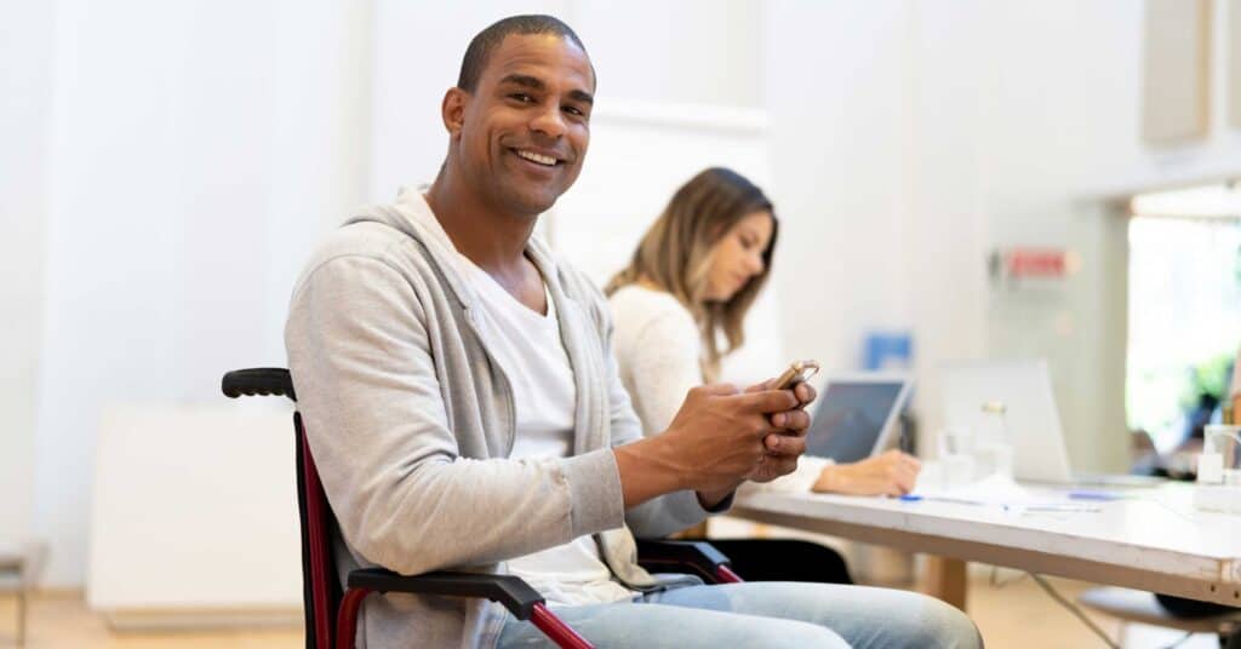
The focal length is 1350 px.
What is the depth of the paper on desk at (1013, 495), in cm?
227.0
